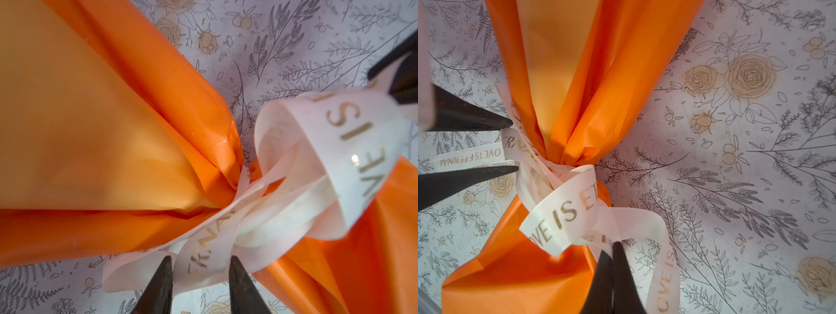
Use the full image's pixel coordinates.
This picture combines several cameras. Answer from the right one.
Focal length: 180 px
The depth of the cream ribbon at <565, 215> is 8.4 cm.
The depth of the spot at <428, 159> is 23.5 cm.
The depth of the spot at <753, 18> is 17.0 cm.
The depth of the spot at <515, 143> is 12.1 cm.
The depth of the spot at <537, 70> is 12.0 cm.
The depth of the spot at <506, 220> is 13.5 cm.
